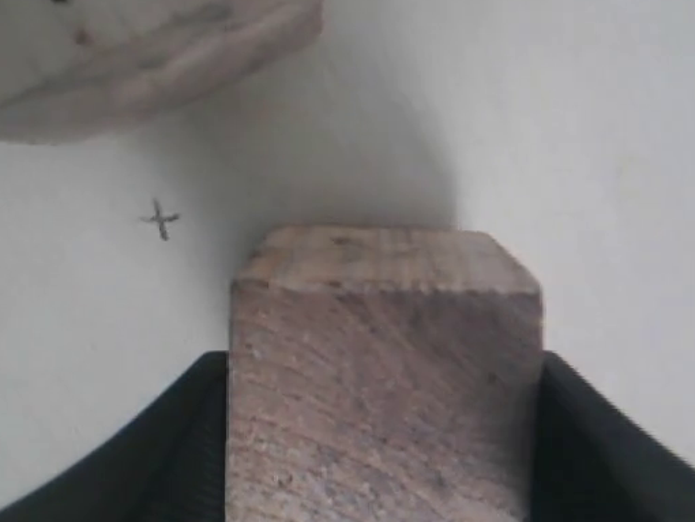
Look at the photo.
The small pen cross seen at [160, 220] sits 0.159 m from the camera.
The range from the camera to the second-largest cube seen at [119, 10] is 0.093 m.
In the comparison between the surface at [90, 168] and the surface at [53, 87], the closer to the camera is the surface at [53, 87].
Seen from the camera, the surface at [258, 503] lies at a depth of 0.074 m.
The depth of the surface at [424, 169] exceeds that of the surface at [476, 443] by 0.058 m.
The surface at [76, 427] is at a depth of 0.165 m.
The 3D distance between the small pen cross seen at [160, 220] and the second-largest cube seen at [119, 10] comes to 0.072 m.
